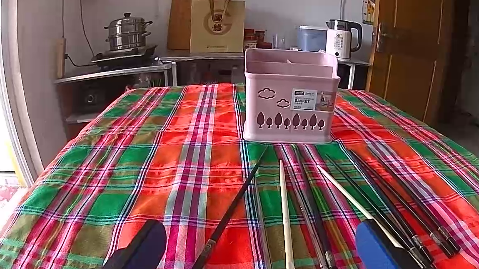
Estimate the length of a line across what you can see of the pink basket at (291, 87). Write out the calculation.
True size ≈ 13.8 cm
Edges: (246, 95), (335, 97)
Size in pixels = √((335 - 246)² + (97 - 95)²) = 89 px
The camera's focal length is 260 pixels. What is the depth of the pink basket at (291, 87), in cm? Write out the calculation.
Distance from the camera = focal length × true size / size in pixels = 260 × 13.8 / 89 = 40.3 cm
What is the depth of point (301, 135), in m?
0.41
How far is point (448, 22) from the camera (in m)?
1.38
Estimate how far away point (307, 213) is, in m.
0.26
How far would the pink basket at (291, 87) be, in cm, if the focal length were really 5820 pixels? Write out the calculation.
Distance from the camera = focal length × true size / size in pixels = 5820 × 13.8 / 89 = 902.4 cm
